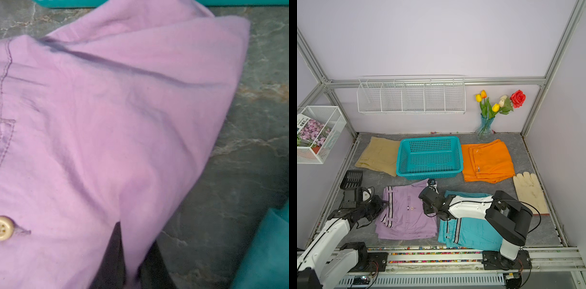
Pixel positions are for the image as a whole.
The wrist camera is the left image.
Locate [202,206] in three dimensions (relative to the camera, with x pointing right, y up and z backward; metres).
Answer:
(0.035, -0.036, -0.106)

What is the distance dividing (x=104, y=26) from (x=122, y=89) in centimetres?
5.1

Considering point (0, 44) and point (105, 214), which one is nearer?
point (105, 214)

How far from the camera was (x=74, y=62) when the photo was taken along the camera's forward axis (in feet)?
0.36

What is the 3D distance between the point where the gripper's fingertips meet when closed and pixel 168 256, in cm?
3.1

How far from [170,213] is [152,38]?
10.8 cm

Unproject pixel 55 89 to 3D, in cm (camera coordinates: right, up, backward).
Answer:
(-6.6, 3.8, -11.3)

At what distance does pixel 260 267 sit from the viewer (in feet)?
0.29

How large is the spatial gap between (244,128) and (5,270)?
0.17 m

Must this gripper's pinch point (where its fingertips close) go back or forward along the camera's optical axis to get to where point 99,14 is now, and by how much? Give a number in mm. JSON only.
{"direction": "forward", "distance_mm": 21}

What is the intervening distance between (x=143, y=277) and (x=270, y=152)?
9.6cm

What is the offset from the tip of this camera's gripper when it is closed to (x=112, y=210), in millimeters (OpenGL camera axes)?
(-12, 10, -8)

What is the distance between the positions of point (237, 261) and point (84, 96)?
13.5cm

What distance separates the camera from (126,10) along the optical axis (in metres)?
0.12

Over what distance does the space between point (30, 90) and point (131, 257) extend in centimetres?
12.6

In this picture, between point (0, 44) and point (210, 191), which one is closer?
point (210, 191)

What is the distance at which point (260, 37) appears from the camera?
0.11 metres

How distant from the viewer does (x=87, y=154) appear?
104 millimetres

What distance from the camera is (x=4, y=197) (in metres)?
0.10

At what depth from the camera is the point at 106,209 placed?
10.3cm

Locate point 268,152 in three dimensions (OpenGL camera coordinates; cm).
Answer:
(7.3, -0.4, -10.5)

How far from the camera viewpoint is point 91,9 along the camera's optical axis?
12.8 cm

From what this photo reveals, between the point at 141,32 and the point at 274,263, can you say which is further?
the point at 141,32

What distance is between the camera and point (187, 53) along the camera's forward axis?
0.366 feet

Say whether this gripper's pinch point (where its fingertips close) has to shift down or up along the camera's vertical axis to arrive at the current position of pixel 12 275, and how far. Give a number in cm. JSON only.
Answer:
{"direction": "down", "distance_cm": 2.8}
